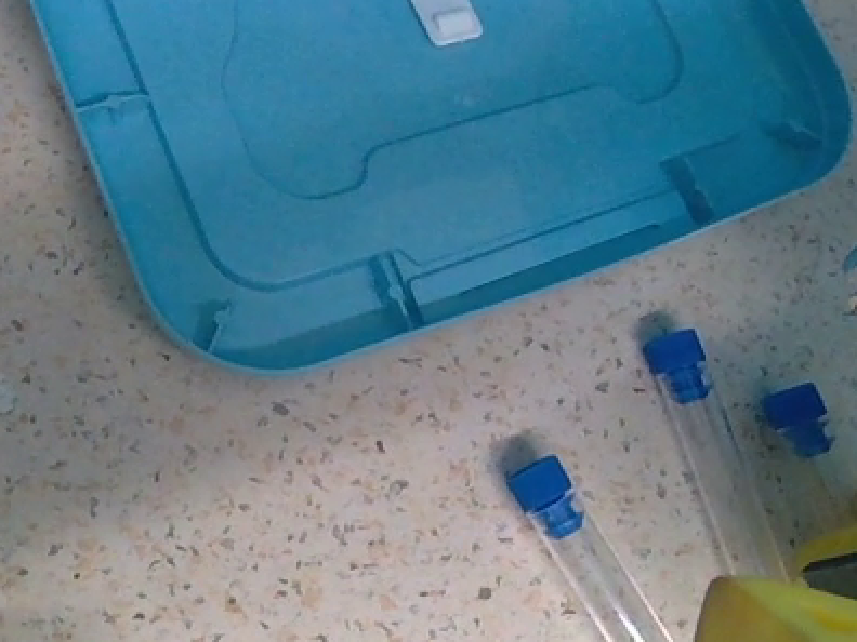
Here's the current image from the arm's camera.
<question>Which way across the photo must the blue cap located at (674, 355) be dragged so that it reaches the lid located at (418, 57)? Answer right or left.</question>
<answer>left</answer>
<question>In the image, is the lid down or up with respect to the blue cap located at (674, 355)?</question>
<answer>up</answer>
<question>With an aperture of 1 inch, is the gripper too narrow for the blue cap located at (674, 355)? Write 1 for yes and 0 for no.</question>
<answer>0</answer>
